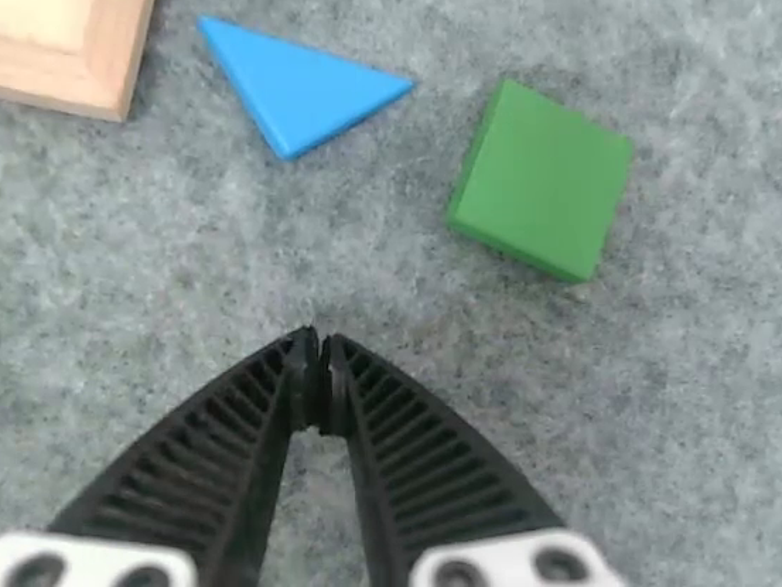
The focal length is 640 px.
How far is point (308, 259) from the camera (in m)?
0.140
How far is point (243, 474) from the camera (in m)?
0.087
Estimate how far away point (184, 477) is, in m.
0.086
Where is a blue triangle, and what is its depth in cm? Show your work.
Location: (300, 92)
Endpoints: (275, 152), (307, 46)
Apparent span = √((307 - 275)² + (152 - 46)²) = 111 px
True span ≈ 2.4 cm
Depth = focal length · true span / apparent span = 640 · 2.4 / 111 = 13.8 cm
